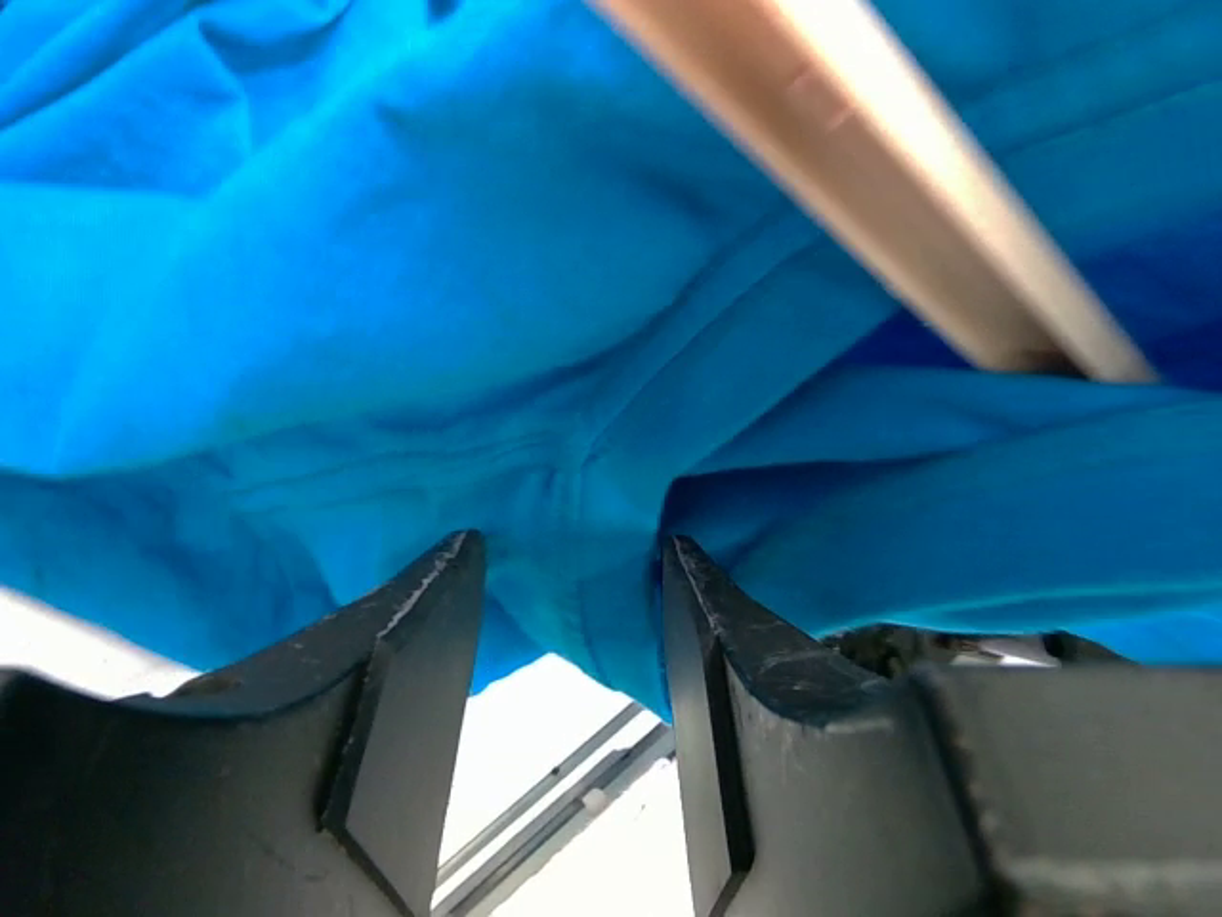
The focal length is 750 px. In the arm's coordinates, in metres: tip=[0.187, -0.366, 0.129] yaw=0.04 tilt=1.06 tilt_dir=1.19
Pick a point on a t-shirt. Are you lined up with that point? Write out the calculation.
T-shirt: at (384, 287)
Spot straight below the gripper: (549, 547)
Offset right in the picture ≈ -0.035 m
Offset up in the picture ≈ 0.048 m
Picture right, in the arm's axes = (cos(yaw), sin(yaw)) = (cos(0.04), sin(0.04)) = (0.999, 0.040)
Picture up, in the arm's axes = (-sin(yaw), cos(yaw)) = (-0.040, 0.999)
Move = offset right · picture right + offset up · picture up = -0.035 · (0.999, 0.040) + 0.048 · (-0.040, 0.999) = (-0.037, 0.047) m
Goal = tip + move = (0.187, -0.366) + (-0.037, 0.047) = (0.150, -0.319) m
Distance to move = √((-0.037)² + 0.047²) = 0.060 m
Lined up (within 0.02 m)? 0.060 ≥ 0.02, so no
